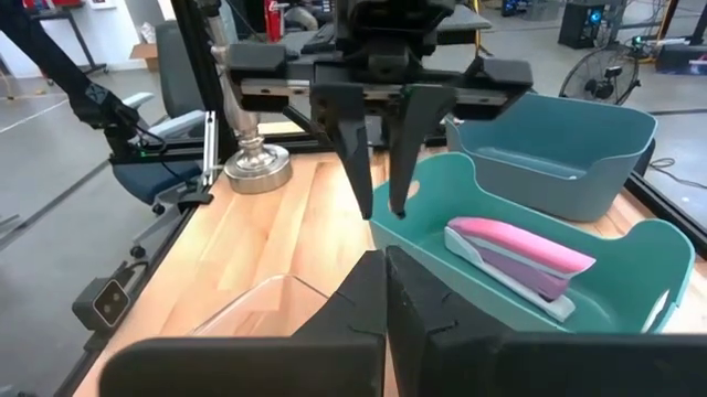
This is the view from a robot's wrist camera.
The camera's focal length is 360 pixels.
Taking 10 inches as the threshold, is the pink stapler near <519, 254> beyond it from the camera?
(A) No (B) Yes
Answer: B
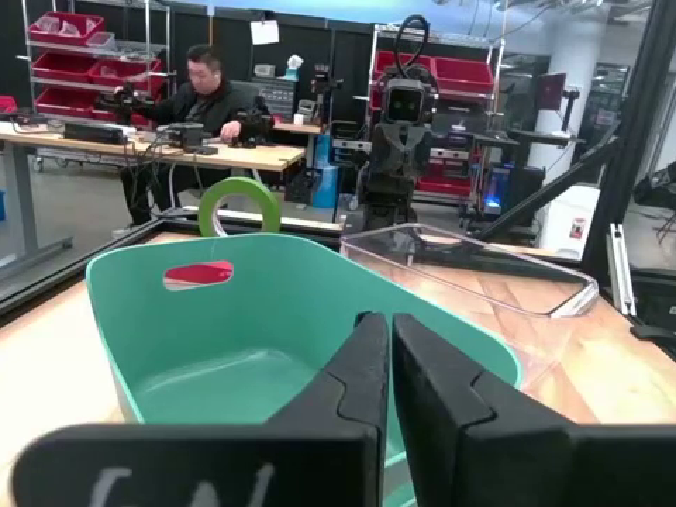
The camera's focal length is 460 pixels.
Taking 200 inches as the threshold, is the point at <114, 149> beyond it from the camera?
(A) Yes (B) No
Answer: B
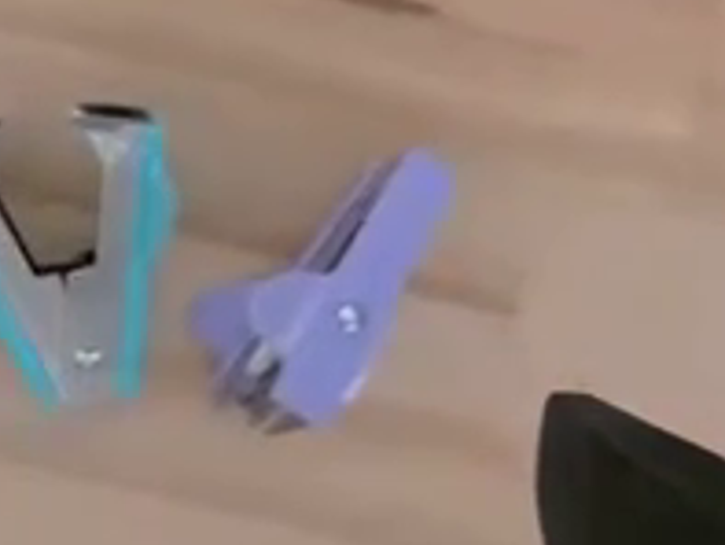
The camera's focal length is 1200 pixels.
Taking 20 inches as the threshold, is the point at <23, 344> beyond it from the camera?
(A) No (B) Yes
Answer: A
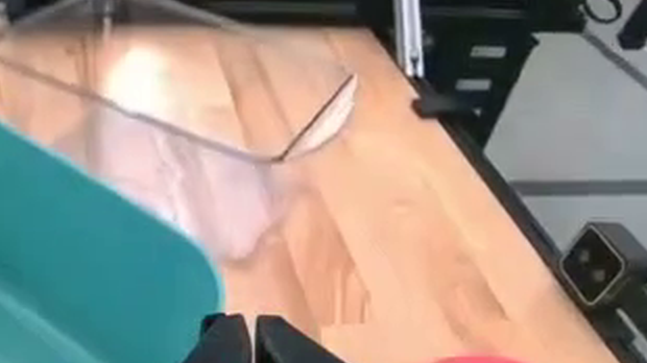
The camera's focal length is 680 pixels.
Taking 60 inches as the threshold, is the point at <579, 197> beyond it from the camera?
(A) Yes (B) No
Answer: A
